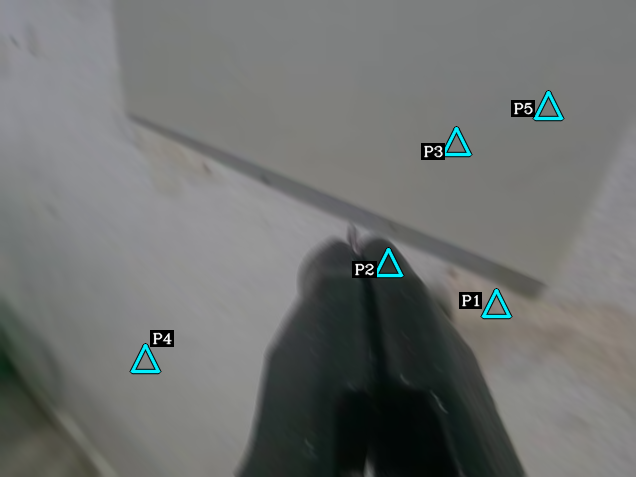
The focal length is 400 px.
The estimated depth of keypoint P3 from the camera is 0.15m.
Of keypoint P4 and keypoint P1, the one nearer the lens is keypoint P1.
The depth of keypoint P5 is 0.13m.
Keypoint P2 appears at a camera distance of 0.08m.
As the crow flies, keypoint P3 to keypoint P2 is 0.09m.
